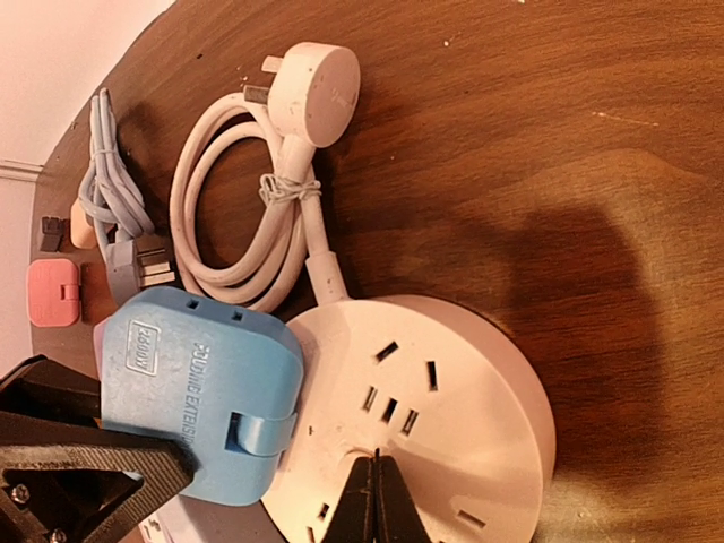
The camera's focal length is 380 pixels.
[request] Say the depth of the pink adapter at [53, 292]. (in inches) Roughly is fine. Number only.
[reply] 11
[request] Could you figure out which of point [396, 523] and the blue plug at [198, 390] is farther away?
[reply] blue plug at [198, 390]
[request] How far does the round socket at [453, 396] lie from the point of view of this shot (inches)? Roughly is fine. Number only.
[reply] 3
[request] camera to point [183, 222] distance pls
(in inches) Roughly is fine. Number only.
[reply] 7
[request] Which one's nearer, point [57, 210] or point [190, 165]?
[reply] point [190, 165]
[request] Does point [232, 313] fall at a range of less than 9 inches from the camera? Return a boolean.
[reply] True
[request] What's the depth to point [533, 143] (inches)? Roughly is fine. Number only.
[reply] 4
